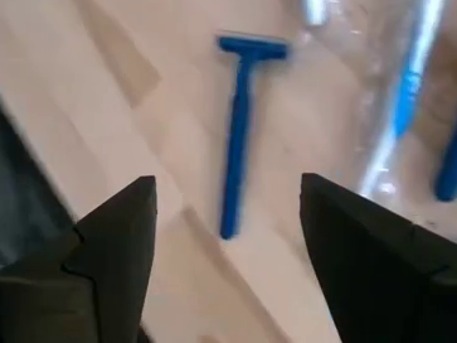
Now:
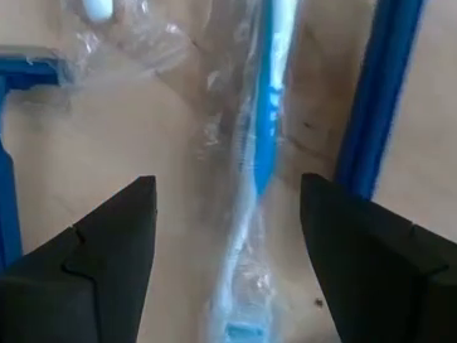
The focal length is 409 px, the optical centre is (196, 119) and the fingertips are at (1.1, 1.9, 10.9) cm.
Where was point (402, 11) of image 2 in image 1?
out of view
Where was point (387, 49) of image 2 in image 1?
out of view
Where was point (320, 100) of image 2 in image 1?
[449, 84]
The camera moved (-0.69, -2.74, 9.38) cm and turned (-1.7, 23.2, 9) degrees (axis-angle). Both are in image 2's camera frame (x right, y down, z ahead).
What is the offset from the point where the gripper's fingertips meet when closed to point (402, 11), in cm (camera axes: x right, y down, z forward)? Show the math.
Match in image 1: out of view, so can't triangulate
Estimated depth: about 10.0 cm
Right of the camera = (x - centre x) * depth / focal length = (402 - 196) * 10.0 / 409 = 5.0 cm
Down from the camera = (y - centre y) * depth / focal length = (11 - 119) * 10.0 / 409 = -2.6 cm
Offset = (right, down, depth) - fingertips = (5.0, -2.6, 10.0) - (1.1, 1.9, 10.9) = (3.9, -4.5, -0.9) cm
Would closing now pinch that exact spot? no
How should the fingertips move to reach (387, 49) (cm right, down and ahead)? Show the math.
Match in image 1: out of view, so can't triangulate
Estimated depth: about 10.3 cm
Right of the camera = (x - centre x) * depth / focal length = (387 - 196) * 10.3 / 409 = 4.8 cm
Down from the camera = (y - centre y) * depth / focal length = (49 - 119) * 10.3 / 409 = -1.8 cm
Offset = (right, down, depth) - fingertips = (4.8, -1.8, 10.3) - (1.1, 1.9, 10.9) = (3.7, -3.7, -0.6) cm
Would closing now pinch that exact spot? no
